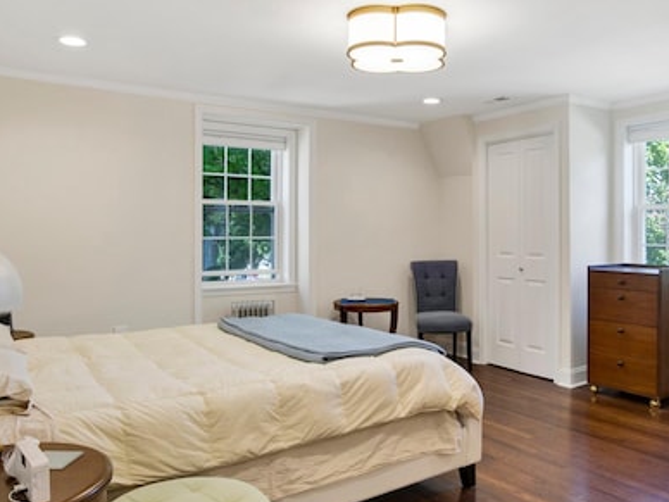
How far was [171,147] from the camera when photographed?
15.6 ft

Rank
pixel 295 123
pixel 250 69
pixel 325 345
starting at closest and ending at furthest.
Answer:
1. pixel 325 345
2. pixel 250 69
3. pixel 295 123

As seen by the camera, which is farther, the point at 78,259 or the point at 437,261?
the point at 437,261

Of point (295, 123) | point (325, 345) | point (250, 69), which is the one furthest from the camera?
point (295, 123)

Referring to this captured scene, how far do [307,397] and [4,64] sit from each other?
317cm

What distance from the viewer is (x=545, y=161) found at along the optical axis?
500 cm

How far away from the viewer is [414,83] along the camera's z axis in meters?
4.38

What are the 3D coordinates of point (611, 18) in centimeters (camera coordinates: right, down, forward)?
(140, -118, 295)

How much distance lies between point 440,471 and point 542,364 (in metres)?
2.63

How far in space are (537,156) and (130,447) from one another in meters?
4.12

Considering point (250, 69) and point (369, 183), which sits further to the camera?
point (369, 183)

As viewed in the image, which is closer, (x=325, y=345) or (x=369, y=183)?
(x=325, y=345)

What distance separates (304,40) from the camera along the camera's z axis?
3396 millimetres

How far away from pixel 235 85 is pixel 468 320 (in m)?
2.83

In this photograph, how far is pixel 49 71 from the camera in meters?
4.21

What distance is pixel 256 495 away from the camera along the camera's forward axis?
1.90 meters

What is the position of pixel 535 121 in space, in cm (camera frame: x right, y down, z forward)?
(171, -110, 502)

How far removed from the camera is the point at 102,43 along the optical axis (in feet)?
11.7

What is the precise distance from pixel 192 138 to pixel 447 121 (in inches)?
93.6

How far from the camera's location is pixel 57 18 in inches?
123

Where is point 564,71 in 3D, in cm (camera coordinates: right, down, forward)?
(157, -122, 400)

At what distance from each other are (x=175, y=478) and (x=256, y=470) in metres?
0.32

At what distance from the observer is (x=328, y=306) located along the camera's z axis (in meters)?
5.47
